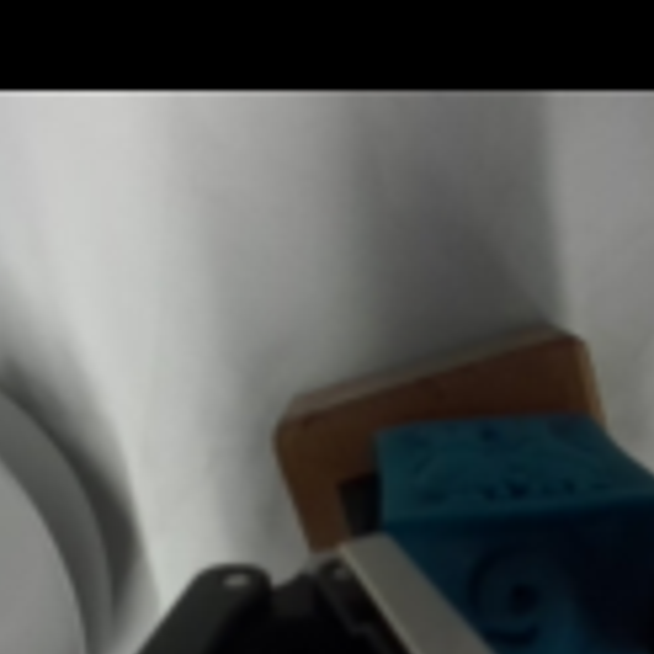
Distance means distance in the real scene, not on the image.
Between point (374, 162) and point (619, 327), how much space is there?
0.092 m

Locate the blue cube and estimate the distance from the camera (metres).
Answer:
(523, 539), 0.115 metres

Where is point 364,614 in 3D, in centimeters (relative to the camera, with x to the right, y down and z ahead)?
(0.6, 4.5, 9.5)

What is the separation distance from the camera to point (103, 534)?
221mm

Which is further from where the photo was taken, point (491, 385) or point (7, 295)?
point (7, 295)

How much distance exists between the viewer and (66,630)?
21.9cm

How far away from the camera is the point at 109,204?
0.697ft

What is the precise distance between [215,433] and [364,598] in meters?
0.124

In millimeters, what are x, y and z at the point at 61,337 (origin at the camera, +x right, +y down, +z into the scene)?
(-86, 4, 217)

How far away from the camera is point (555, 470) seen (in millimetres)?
128

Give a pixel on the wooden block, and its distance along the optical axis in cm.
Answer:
(449,422), 16.7 cm

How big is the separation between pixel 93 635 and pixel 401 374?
0.111 metres

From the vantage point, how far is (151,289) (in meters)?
0.213

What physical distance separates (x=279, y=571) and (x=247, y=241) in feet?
0.366

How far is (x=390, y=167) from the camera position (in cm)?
20.4

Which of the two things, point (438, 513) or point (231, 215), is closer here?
point (438, 513)

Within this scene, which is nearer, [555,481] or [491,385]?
[555,481]

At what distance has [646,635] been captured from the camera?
0.116 metres

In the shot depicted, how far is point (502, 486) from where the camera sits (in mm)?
124
